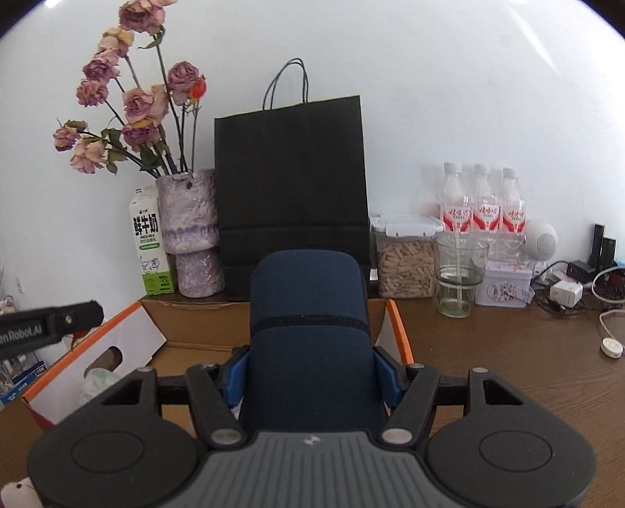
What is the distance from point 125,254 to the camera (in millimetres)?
685

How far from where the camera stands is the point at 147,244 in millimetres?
543

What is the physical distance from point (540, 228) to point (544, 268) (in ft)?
0.279

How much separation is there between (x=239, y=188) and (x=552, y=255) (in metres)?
0.610

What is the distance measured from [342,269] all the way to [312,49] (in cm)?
54.4

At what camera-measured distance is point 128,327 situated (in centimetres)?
31.9

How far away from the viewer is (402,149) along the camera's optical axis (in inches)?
19.20

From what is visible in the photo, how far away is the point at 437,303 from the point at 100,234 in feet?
2.881

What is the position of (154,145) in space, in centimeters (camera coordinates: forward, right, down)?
(41.4, -28.0, -24.1)

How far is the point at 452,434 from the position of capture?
5.2cm

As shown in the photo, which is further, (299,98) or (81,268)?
(81,268)

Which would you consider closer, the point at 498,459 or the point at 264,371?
the point at 498,459

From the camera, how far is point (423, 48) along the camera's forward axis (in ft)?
1.308

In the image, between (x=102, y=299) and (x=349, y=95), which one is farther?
(x=102, y=299)

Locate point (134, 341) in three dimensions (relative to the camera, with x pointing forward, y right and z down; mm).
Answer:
(321, -232, 77)

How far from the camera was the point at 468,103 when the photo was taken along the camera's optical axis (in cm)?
42.5

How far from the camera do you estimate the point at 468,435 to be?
2.00 inches

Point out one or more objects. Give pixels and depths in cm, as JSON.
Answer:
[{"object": "brown wooden table", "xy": [508, 352], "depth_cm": 30.2}]
